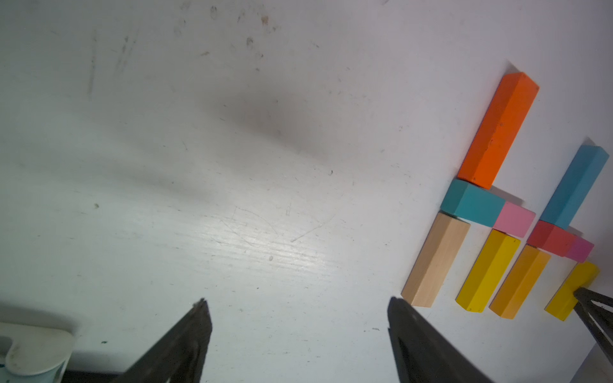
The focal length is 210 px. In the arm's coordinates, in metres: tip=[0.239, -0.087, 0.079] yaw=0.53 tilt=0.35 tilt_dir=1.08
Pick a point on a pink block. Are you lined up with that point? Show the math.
Pink block: at (516, 218)
Spot straight below the gripper: (276, 234)
Gap right in the picture ≈ 0.242 m
Gap up in the picture ≈ -0.014 m (measured parallel to the ground, though from here the point appears above the landing spot)
Picture right, in the arm's axes = (cos(yaw), sin(yaw)) = (cos(0.53), sin(0.53)) = (0.863, 0.506)
Picture up, in the arm's axes = (-sin(yaw), cos(yaw)) = (-0.506, 0.863)
Move = gap right * picture right + gap up * picture up = 0.242 * (0.863, 0.506) + (-0.014) * (-0.506, 0.863) = (0.216, 0.110) m
New position = tip + move = (0.239, -0.087) + (0.216, 0.110) = (0.455, 0.023) m
Distance to move = sqrt(0.216^2 + 0.110^2) = 0.242 m
Lined up (within 0.02 m)? 0.242 >= 0.02, so no
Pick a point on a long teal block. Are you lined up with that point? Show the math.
Long teal block: at (469, 202)
Spot straight below the gripper: (276, 234)
Gap right in the picture ≈ 0.170 m
Gap up in the picture ≈ 0.009 m
Picture right, in the arm's axes = (cos(yaw), sin(yaw)) = (cos(0.53), sin(0.53)) = (0.863, 0.506)
Picture up, in the arm's axes = (-sin(yaw), cos(yaw)) = (-0.506, 0.863)
Move = gap right * picture right + gap up * picture up = 0.170 * (0.863, 0.506) + 0.009 * (-0.506, 0.863) = (0.142, 0.094) m
New position = tip + move = (0.239, -0.087) + (0.142, 0.094) = (0.381, 0.007) m
Distance to move = sqrt(0.142^2 + 0.094^2) = 0.170 m
Lined up (within 0.02 m)? 0.170 >= 0.02, so no
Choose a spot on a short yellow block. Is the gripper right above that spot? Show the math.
Short yellow block: at (501, 246)
Spot straight below the gripper: (276, 234)
Gap right in the picture ≈ 0.235 m
Gap up in the picture ≈ -0.045 m
Picture right, in the arm's axes = (cos(yaw), sin(yaw)) = (cos(0.53), sin(0.53)) = (0.863, 0.506)
Picture up, in the arm's axes = (-sin(yaw), cos(yaw)) = (-0.506, 0.863)
Move = gap right * picture right + gap up * picture up = 0.235 * (0.863, 0.506) + (-0.045) * (-0.506, 0.863) = (0.226, 0.080) m
New position = tip + move = (0.239, -0.087) + (0.226, 0.080) = (0.465, -0.007) m
Distance to move = sqrt(0.226^2 + 0.080^2) = 0.240 m
Lined up (within 0.02 m)? 0.240 >= 0.02, so no
